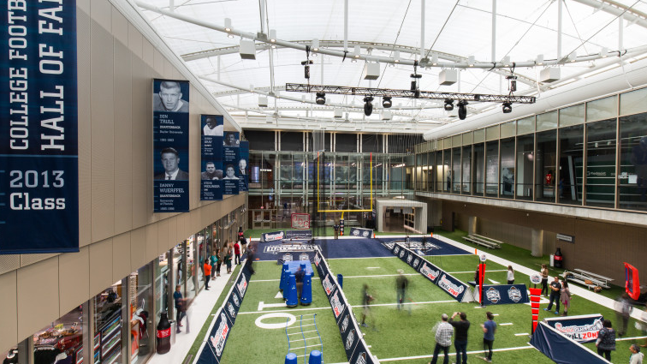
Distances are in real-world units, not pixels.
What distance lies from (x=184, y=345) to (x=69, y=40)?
26.7ft

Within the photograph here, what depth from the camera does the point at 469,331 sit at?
952cm

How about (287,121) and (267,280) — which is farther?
(287,121)

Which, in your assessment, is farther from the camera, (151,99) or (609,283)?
(609,283)

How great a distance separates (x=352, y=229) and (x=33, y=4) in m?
24.1

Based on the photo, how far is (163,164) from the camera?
7.46m

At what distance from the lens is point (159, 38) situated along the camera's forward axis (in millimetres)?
8222

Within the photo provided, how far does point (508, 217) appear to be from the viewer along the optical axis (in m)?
20.6

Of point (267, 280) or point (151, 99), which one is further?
point (267, 280)

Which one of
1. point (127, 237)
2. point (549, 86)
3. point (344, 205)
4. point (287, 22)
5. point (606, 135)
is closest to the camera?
point (127, 237)

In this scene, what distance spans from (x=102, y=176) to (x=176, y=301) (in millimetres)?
5669

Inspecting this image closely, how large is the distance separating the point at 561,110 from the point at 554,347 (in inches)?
461

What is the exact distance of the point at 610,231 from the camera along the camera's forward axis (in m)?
14.5

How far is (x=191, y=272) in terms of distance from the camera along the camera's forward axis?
12416mm

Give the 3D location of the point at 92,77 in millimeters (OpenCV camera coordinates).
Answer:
(-3791, -1717, 5274)

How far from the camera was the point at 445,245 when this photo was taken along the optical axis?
888 inches

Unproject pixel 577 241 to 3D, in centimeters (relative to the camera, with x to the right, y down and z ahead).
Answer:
(1341, 312, 1621)

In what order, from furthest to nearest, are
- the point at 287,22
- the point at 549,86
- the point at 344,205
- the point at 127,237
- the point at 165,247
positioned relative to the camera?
1. the point at 344,205
2. the point at 549,86
3. the point at 287,22
4. the point at 165,247
5. the point at 127,237

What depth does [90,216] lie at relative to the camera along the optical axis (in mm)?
5208

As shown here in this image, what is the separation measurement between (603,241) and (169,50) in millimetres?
19880

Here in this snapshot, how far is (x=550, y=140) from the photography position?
625 inches

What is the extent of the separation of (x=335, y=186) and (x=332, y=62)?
1290 cm

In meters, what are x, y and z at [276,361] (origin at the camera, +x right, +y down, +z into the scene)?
(-1.19, 4.52, 7.92)
